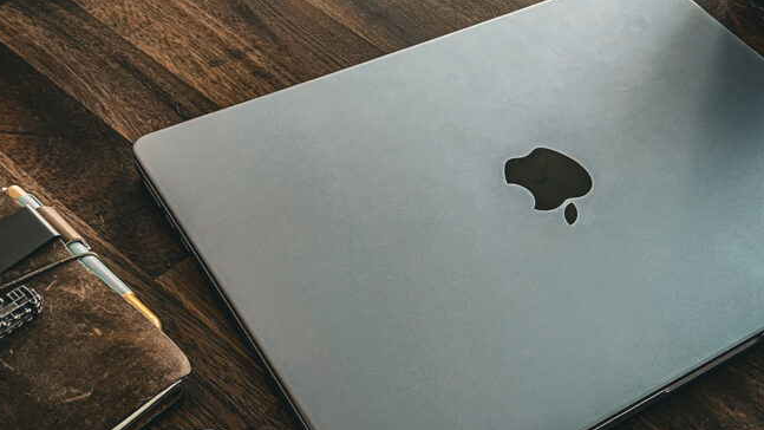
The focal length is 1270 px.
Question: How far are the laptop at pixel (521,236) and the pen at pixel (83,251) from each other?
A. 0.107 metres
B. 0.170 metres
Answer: B

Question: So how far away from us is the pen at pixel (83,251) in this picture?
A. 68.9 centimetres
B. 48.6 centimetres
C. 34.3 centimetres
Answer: B

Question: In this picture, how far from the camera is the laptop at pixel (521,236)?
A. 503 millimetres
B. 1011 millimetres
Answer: A

